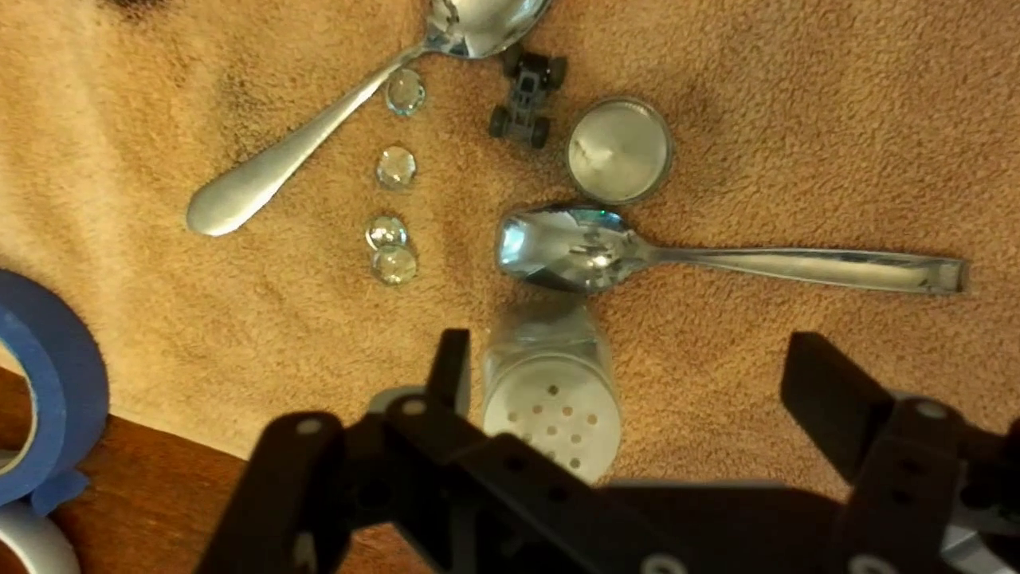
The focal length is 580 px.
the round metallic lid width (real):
4.3 cm.
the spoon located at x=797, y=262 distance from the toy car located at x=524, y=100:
13.7 cm.
